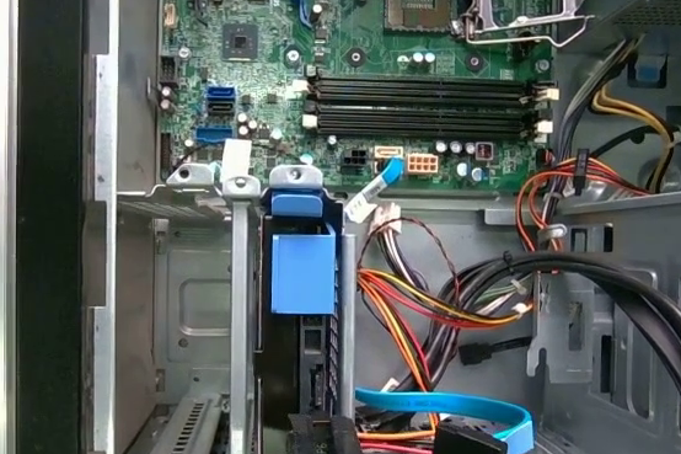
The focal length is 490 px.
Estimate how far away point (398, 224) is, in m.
0.299
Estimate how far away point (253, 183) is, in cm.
15.7
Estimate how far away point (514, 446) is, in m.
0.133
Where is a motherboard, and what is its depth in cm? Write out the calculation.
Position in the image: (320, 55)
Endpoints: (160, 69), (550, 69)
Apparent span = 550 - 160 = 390 px
True span: about 24.1 cm
Depth = focal length * true span / apparent span = 490 * 24.1 / 390 = 30.3 cm
